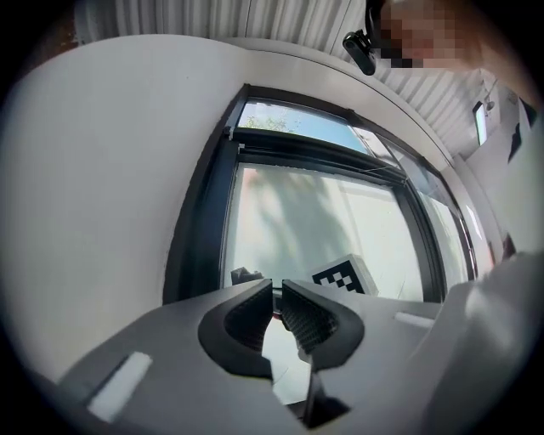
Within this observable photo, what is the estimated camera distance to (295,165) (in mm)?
461

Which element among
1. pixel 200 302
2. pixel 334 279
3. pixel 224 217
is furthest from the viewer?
pixel 224 217

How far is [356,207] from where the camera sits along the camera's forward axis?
1.463 ft

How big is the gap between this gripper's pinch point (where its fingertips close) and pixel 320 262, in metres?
0.263

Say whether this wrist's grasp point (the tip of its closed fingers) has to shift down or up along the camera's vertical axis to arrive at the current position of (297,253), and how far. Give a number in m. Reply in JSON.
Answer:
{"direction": "down", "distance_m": 0.047}

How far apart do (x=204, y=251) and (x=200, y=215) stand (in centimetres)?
8.0

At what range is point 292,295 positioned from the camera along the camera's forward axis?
0.088 m

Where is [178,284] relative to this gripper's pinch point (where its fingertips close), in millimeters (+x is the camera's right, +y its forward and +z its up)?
(-167, 62, -61)

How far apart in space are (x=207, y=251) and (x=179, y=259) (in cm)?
5.3

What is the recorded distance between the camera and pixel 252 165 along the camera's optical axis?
1.462 feet

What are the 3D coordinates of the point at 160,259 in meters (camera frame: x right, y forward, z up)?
(-0.191, 0.170, -0.074)

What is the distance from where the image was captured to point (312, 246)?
1.137 feet

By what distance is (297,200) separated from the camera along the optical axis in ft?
1.339

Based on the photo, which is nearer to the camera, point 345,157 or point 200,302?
point 200,302

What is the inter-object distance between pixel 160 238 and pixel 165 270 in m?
0.058

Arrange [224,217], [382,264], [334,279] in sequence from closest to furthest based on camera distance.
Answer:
[334,279], [224,217], [382,264]

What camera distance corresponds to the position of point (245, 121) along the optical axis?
0.623 m

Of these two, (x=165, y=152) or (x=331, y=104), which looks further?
(x=331, y=104)

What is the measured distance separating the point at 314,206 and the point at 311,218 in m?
0.047

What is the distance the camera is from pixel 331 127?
2.662ft

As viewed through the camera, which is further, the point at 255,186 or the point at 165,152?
the point at 255,186

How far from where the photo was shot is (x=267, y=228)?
0.349 metres

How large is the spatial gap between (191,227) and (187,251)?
47 millimetres

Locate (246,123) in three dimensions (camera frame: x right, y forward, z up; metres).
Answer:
(-0.145, 0.617, 0.515)

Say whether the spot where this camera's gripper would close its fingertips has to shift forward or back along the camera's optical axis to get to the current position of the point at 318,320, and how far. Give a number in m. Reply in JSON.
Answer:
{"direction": "back", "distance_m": 0.047}

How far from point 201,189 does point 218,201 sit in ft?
0.170

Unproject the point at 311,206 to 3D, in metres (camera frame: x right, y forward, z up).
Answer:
(0.126, 0.409, 0.033)
